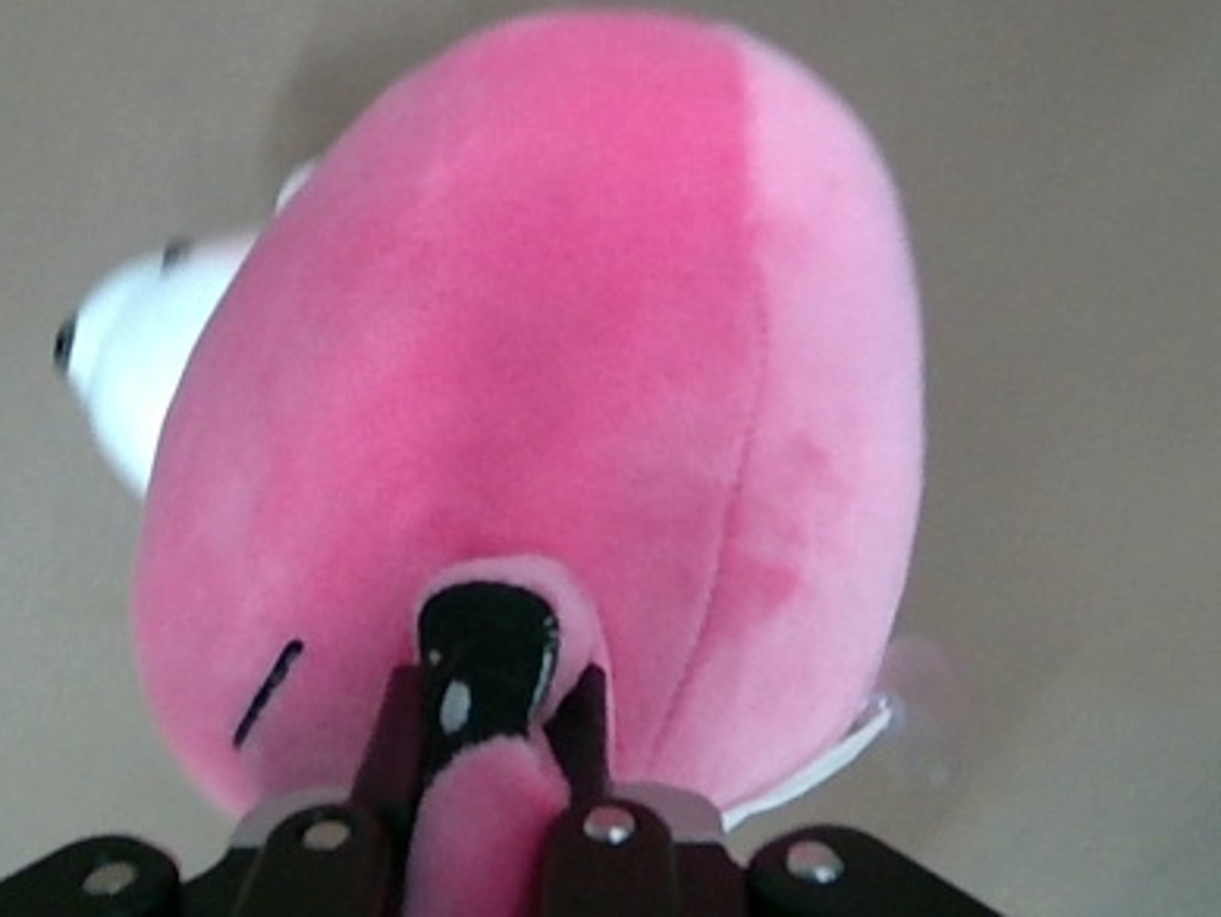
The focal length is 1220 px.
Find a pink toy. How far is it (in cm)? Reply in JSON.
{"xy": [572, 331], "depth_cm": 17.0}
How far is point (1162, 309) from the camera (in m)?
0.528
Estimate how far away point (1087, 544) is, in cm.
56.3
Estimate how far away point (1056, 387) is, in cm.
53.9
